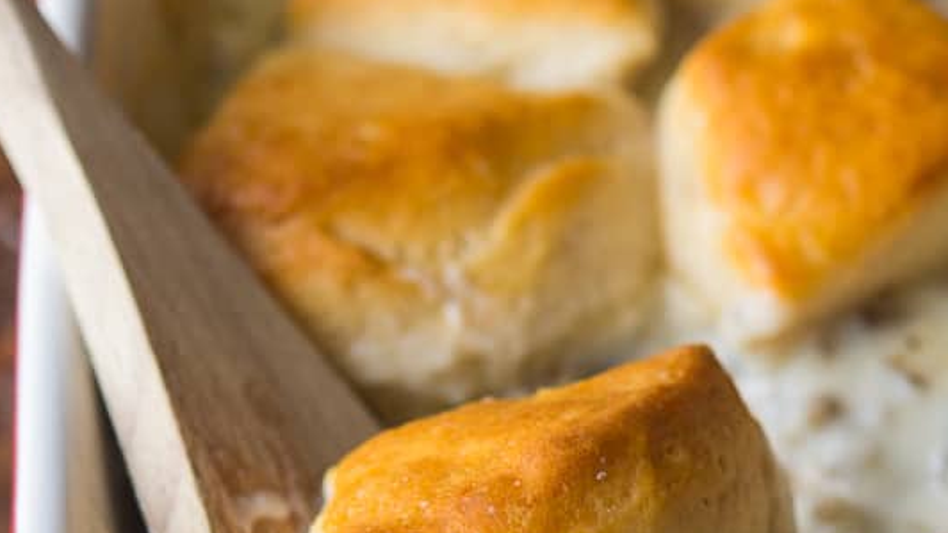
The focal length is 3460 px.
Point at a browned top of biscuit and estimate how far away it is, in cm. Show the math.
Pixel: (384, 163)
Opposite edges: (187, 180), (640, 134)
Size in the image = sqrt((640 - 187)**2 + (180 - 134)**2) = 455 px
Physical size ~ 5.1 cm
Distance from the camera = focal length * physical size / size in the image = 3460 * 5.1 / 455 = 38.8 cm
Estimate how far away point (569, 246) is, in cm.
38.7
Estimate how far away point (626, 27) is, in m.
0.405
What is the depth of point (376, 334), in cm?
37.8
